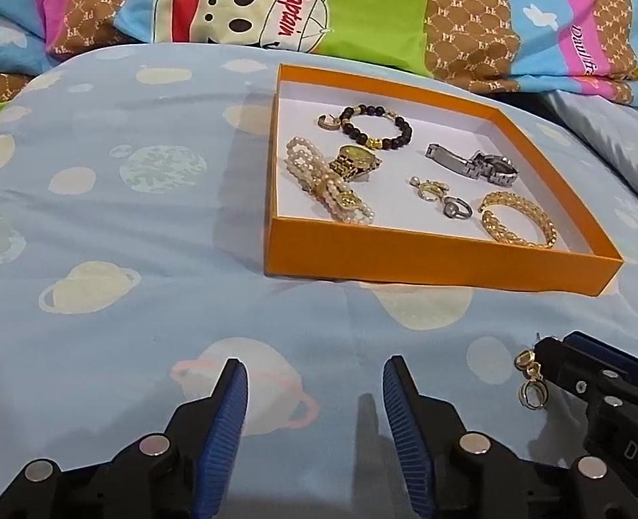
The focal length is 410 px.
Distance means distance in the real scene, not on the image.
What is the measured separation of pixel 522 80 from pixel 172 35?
18.60 inches

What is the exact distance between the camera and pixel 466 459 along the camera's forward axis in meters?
0.072

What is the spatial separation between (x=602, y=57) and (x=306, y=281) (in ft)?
2.414

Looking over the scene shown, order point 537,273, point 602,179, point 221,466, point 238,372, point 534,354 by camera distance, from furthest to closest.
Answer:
point 602,179, point 537,273, point 534,354, point 238,372, point 221,466

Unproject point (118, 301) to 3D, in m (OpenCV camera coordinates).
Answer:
(-0.082, 0.017, 0.150)

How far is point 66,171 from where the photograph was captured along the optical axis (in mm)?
203

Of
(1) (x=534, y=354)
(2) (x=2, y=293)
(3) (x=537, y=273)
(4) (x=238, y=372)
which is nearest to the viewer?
(4) (x=238, y=372)

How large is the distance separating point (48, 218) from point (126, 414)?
0.118 m

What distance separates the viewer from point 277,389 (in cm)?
13.9

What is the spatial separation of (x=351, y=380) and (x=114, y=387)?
0.287ft

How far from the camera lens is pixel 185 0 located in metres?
0.389

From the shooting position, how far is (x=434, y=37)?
0.454 metres

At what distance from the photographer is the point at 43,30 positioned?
15.26 inches

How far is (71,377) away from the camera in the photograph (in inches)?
4.83

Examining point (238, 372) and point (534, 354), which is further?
point (534, 354)

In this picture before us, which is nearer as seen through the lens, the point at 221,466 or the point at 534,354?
the point at 221,466

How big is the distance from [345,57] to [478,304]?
364 mm

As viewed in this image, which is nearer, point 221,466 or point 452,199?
point 221,466

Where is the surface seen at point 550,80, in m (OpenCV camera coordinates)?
(0.348, -0.268, 0.494)

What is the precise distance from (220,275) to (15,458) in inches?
4.46

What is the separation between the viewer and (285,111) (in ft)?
0.974

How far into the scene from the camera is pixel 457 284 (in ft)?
0.618

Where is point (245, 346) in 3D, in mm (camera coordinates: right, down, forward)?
(-28, 33, 149)
